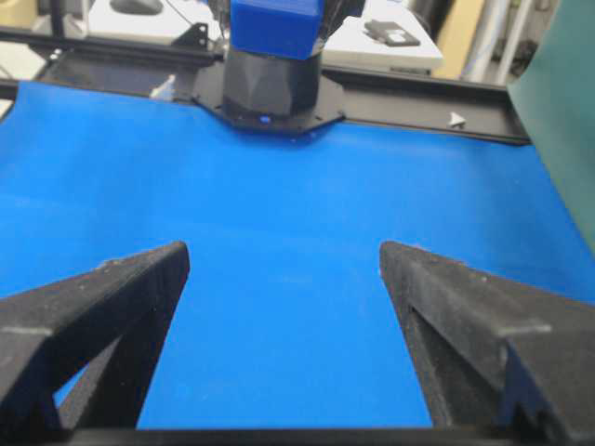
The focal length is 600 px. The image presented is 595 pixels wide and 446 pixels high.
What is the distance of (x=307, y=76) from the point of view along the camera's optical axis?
74.3cm

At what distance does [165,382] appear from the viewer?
0.45 metres

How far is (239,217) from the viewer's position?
0.61m

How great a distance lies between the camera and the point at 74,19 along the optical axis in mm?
931

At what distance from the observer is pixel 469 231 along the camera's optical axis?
0.65m

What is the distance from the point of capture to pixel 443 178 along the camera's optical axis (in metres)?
0.72

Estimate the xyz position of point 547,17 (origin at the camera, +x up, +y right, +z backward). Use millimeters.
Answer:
(1099, 1305, -3101)

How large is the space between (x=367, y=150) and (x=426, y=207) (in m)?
0.12

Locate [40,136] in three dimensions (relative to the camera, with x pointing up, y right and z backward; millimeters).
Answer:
(106, -283, -676)

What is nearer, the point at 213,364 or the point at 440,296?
the point at 440,296

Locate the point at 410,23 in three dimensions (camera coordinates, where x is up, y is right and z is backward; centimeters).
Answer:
(43.9, 24.8, -128.0)

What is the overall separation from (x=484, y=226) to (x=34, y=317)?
0.62 metres

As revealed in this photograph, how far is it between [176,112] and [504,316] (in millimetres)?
701

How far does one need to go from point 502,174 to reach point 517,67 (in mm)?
2363

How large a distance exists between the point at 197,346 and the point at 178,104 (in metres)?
0.39

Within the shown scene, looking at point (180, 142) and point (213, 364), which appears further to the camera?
point (180, 142)

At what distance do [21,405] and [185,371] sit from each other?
1.270ft

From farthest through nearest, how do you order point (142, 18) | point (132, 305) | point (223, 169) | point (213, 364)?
1. point (142, 18)
2. point (223, 169)
3. point (213, 364)
4. point (132, 305)

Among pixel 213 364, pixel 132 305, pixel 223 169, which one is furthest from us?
pixel 223 169

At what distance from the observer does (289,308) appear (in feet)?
1.72

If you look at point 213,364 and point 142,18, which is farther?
point 142,18

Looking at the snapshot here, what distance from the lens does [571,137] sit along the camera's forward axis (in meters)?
0.74

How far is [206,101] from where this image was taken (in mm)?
759
